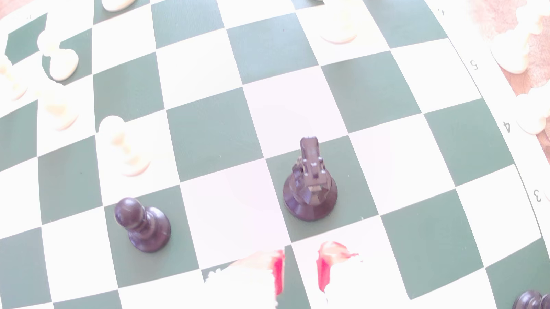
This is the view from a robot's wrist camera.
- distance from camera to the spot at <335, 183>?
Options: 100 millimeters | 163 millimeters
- 163 millimeters
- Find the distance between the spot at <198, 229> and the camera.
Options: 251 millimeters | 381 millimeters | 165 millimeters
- 165 millimeters
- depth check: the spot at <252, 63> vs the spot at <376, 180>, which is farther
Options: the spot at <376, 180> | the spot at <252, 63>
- the spot at <252, 63>
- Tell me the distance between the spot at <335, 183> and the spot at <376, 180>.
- 19 millimeters
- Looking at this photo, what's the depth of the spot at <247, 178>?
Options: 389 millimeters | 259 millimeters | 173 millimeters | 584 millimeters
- 173 millimeters
